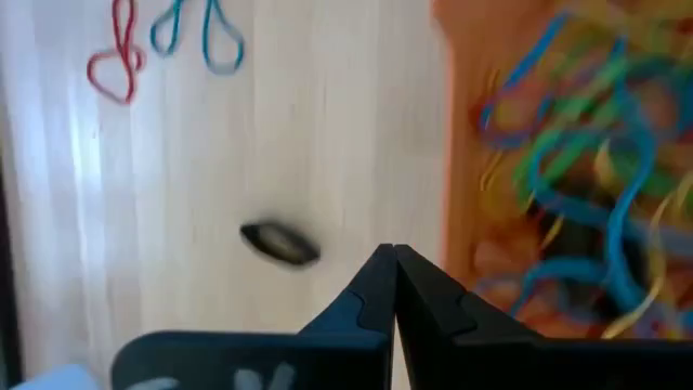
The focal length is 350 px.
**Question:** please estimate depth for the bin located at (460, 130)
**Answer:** 7.2 in

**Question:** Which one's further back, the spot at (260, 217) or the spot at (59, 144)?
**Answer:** the spot at (59, 144)

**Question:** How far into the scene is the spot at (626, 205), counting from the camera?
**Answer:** 5.0 in

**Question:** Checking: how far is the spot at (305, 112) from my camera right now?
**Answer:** 9.3 in

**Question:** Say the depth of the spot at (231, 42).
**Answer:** 10.1 in

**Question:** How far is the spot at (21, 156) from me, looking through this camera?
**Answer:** 15.5 in

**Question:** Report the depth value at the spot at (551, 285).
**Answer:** 6.6 in

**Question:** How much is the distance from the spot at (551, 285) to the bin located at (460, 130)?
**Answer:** 3.5 in

